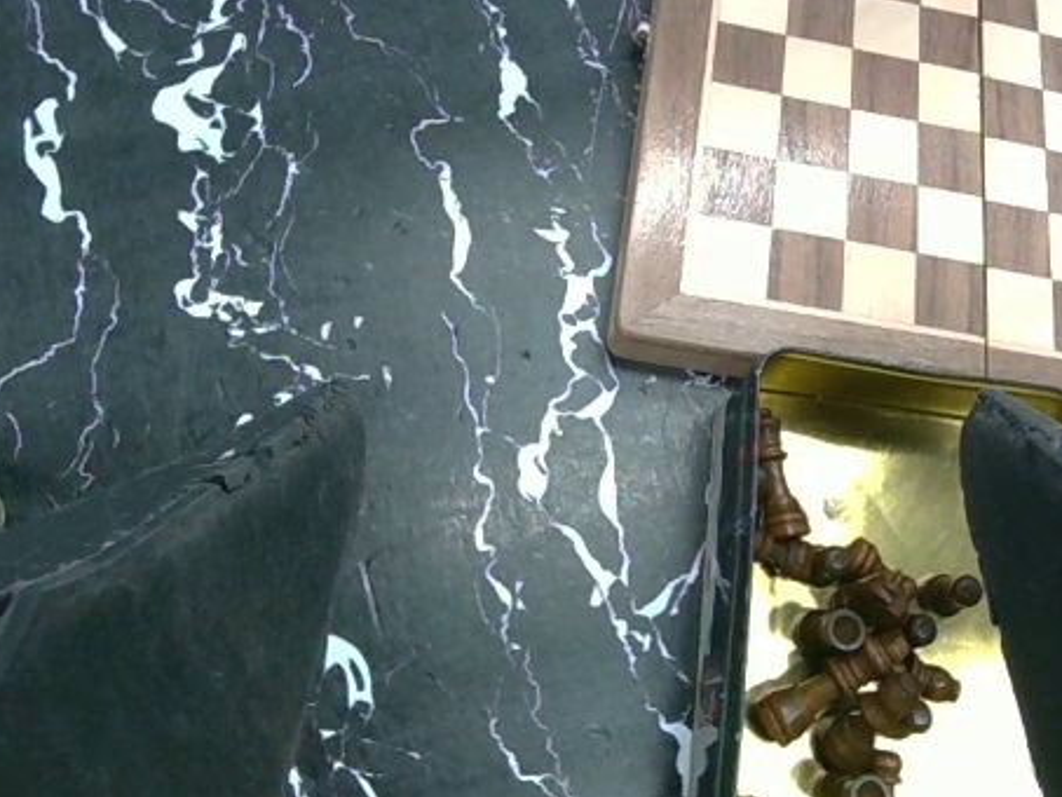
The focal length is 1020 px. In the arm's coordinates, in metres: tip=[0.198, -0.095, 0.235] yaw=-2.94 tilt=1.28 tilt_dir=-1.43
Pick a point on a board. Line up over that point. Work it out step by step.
Board: at (924, 202)
Spot straight below the gripper: (538, 583)
Offset right in the image ≈ 0.145 m
Offset up in the image ≈ 0.150 m
Image right, in the arm's axes = (cos(yaw), sin(yaw)) = (cos(-2.94), sin(-2.94)) = (-0.980, -0.200)
Image up, in the arm's axes = (-sin(yaw), cos(yaw)) = (0.200, -0.980)
Move = offset right × image right + offset up × image up = 0.145 × (-0.980, -0.200) + 0.150 × (0.200, -0.980) = (-0.112, -0.176) m
Goal = tip + move = (0.198, -0.095) + (-0.112, -0.176) = (0.086, -0.271) m
Distance to move = √((-0.112)² + (-0.176)²) = 0.209 m
Lined up before the move (within 0.02 m)? 0.209 ≥ 0.02, so no
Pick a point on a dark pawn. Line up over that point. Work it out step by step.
Dark pawn: at (952, 594)
Spot straight below the gripper: (538, 583)
Offset right in the image ≈ 0.148 m
Offset up in the image ≈ -0.001 m
Image right, in the arm's axes = (cos(yaw), sin(yaw)) = (cos(-2.94), sin(-2.94)) = (-0.980, -0.200)
Image up, in the arm's axes = (-sin(yaw), cos(yaw)) = (0.200, -0.980)
Move = offset right × image right + offset up × image up = 0.148 × (-0.980, -0.200) + (-0.001) × (0.200, -0.980) = (-0.145, -0.029) m
Goal = tip + move = (0.198, -0.095) + (-0.145, -0.029) = (0.053, -0.124) m
Distance to move = √((-0.145)² + (-0.029)²) = 0.148 m
Lined up before the move (within 0.02 m)? 0.148 ≥ 0.02, so no
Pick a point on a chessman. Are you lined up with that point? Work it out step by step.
Chessman: at (870, 690)
Spot straight below the gripper: (538, 583)
Offset right in the image ≈ 0.108 m
Offset up in the image ≈ -0.034 m
Image right, in the arm's axes = (cos(yaw), sin(yaw)) = (cos(-2.94), sin(-2.94)) = (-0.980, -0.200)
Image up, in the arm's axes = (-sin(yaw), cos(yaw)) = (0.200, -0.980)
Move = offset right × image right + offset up × image up = 0.108 × (-0.980, -0.200) + (-0.034) × (0.200, -0.980) = (-0.113, 0.012) m
Goal = tip + move = (0.198, -0.095) + (-0.113, 0.012) = (0.085, -0.083) m
Distance to move = √((-0.113)² + 0.012²) = 0.114 m
Lined up (within 0.02 m)? 0.114 ≥ 0.02, so no
